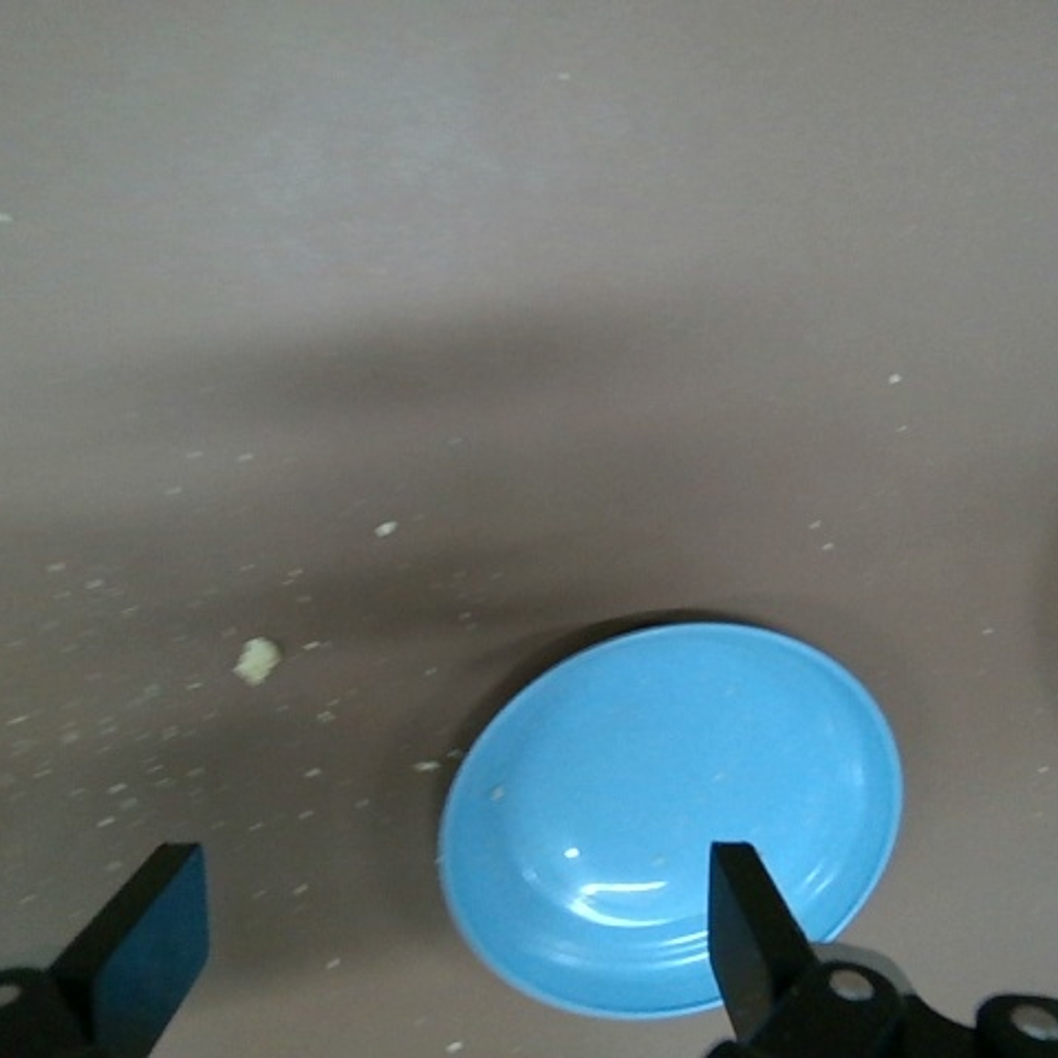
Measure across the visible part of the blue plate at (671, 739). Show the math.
Actual span ≈ 19.9 cm
Opposite edges: (464, 934), (871, 700)
Apparent span = √((871 − 464)² + (934 − 700)²) = 469 px
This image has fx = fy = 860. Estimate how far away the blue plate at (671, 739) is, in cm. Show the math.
Depth = focal length × actual span / apparent span = 860 × 19.9 / 469 = 36.5 cm
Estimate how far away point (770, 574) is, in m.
0.354
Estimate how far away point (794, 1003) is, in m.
0.101
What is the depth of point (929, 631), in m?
0.372
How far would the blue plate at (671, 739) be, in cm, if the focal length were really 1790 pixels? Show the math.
Depth = focal length × actual span / apparent span = 1790 × 19.9 / 469 = 76.0 cm
